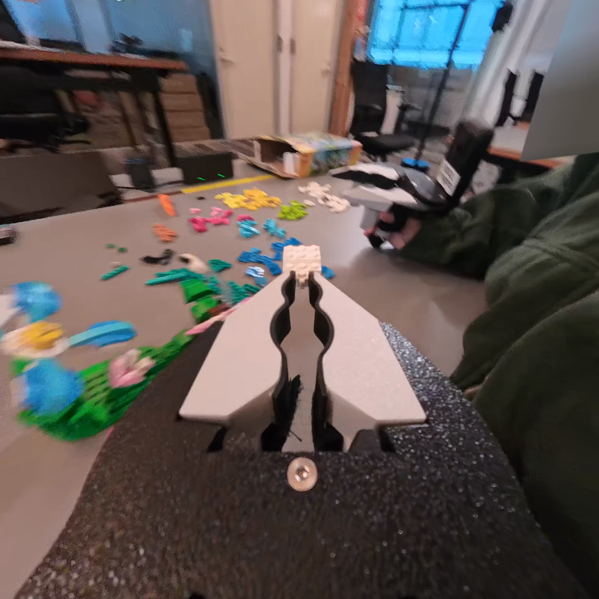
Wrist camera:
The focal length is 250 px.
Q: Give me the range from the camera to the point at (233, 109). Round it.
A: 370 cm.
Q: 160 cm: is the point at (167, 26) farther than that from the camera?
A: Yes.
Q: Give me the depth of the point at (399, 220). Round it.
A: 35 cm.
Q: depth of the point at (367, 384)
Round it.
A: 7 cm.
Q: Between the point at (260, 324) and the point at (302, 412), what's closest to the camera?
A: The point at (260, 324).
